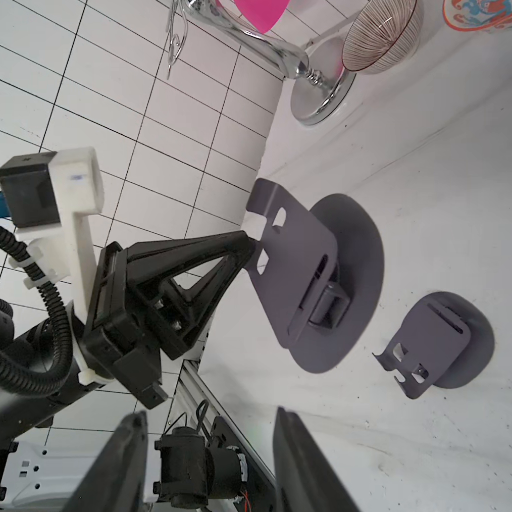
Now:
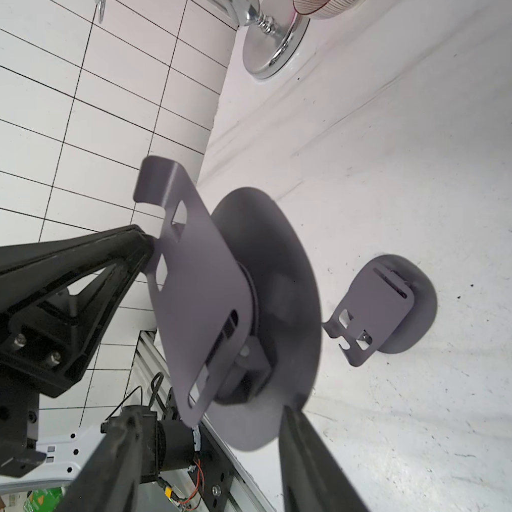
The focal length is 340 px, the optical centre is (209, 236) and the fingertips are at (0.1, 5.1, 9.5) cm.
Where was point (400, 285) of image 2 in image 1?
[456, 320]
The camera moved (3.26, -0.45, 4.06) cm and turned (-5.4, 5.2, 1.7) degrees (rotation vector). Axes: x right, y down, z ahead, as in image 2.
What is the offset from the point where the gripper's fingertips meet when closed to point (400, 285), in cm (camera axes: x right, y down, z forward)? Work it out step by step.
Same point in image 1: (456, 320)
Lens distortion: small
Without the rotation = (456, 320) rotated by (5.4, -5.2, -1.7) degrees = (410, 277)
Shift in x = 410 − 400 = 10 px
Pixels from centre = 410 − 209 = 201 px
Depth = (focal length × move right − pixels from centre × move ahead) ÷ shift = (340 × 3.26 − 201 × 4.06) ÷ 10 = (1108.4 − 816.06) ÷ 10 = 292.34 ÷ 10 = 29.2 cm
Right of the camera ≈ 16.5 cm
Down from the camera ≈ 3.9 cm
Offset = (right, down, depth) − fingertips = (16.5, 3.9, 29.2) − (0.1, 5.1, 9.5) = (16.4, -1.2, 19.7) cm
Between the fingers? no
